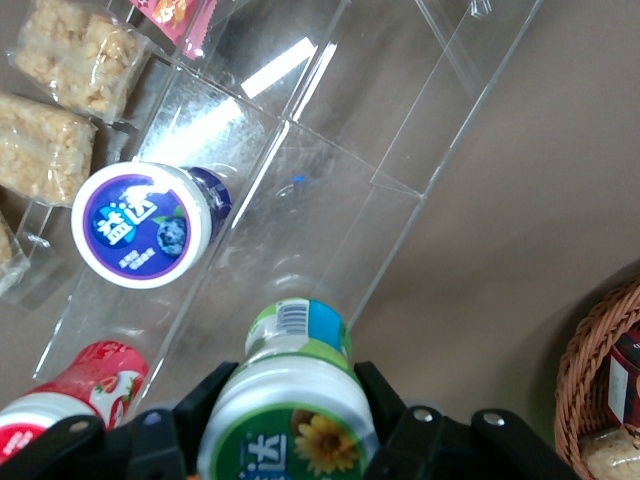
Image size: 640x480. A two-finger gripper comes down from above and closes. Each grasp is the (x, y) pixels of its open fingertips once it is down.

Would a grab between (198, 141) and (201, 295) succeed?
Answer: Yes

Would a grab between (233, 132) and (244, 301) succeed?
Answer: No

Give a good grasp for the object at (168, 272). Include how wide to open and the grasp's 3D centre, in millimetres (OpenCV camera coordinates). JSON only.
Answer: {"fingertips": [[136, 142], [192, 289]], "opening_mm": 77, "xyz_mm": [-79, -11, 192]}

